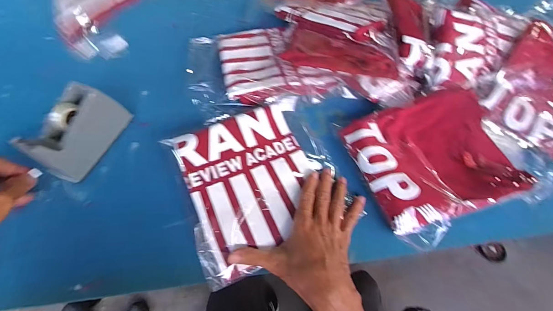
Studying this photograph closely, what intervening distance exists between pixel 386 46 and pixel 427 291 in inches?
58.66

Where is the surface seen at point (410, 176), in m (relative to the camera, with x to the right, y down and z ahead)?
(0.206, 0.032, 0.399)

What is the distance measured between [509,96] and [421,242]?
1.023 feet

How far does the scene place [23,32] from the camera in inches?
23.21

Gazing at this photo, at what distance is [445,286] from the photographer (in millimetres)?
1333

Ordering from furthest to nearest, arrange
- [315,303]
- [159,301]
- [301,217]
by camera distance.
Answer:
[159,301] → [301,217] → [315,303]

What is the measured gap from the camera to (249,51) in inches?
21.06

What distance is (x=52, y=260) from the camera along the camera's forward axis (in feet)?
1.169

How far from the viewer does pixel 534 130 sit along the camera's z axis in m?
0.448

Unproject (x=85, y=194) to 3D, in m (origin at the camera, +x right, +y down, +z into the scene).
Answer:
(-0.293, 0.059, 0.400)

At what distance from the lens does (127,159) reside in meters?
0.433

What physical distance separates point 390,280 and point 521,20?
1.009m

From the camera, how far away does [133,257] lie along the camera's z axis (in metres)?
0.376

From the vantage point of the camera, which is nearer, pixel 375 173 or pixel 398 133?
pixel 375 173

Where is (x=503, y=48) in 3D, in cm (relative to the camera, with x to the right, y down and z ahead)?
(42.9, -20.3, 49.4)

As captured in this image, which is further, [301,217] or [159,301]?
[159,301]

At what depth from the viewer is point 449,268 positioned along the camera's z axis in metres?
1.306

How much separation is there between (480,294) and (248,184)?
1.370 meters

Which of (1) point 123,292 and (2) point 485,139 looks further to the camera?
(2) point 485,139

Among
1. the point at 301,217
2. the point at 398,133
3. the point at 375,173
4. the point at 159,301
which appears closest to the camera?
the point at 301,217

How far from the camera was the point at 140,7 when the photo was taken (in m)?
0.619

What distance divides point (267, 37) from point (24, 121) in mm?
484

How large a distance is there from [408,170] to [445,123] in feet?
0.383
